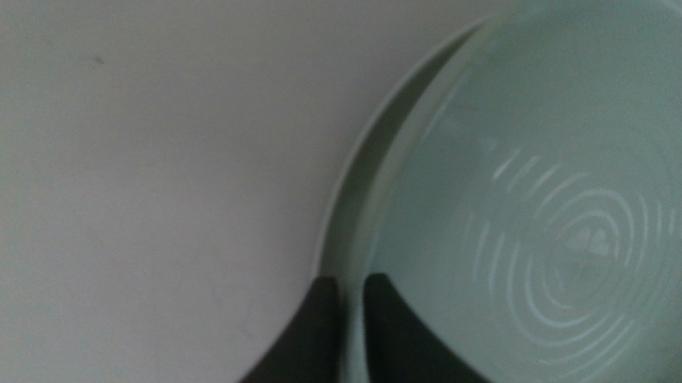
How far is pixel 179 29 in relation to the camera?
14.4 cm

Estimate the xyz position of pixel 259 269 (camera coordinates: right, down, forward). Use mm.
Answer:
(-27, 24, 153)

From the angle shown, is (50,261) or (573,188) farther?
(573,188)

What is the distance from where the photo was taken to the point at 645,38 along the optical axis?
16.0cm

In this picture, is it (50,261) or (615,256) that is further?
(615,256)

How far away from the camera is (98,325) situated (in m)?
0.142

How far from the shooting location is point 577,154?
159mm

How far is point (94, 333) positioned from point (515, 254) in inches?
5.19

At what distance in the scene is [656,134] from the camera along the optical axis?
0.550 ft

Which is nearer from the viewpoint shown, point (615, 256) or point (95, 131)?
point (95, 131)

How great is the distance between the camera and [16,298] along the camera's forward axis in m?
0.136

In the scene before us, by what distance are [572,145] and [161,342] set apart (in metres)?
0.143

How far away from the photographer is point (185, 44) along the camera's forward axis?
0.473 ft

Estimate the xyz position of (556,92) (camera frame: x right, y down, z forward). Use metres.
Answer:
(0.066, -0.032, 0.152)

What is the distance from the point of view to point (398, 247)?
0.144 meters

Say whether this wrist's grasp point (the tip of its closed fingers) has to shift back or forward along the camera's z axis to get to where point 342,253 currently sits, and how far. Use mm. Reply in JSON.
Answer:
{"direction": "forward", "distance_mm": 35}

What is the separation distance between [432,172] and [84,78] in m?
0.104

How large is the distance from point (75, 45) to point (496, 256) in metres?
0.141

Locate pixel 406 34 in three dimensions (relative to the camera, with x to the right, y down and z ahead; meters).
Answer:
(0.020, -0.054, 0.163)

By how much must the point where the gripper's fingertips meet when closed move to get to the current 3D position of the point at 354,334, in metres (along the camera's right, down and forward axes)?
(-0.002, 0.010, 0.014)

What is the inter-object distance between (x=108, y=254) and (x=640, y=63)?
0.179 metres

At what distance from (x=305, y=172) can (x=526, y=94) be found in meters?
0.073

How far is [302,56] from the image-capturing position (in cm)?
15.4

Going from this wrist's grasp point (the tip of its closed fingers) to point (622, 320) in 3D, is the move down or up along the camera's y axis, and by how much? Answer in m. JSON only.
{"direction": "down", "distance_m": 0.019}

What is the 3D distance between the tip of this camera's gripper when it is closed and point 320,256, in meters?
0.042
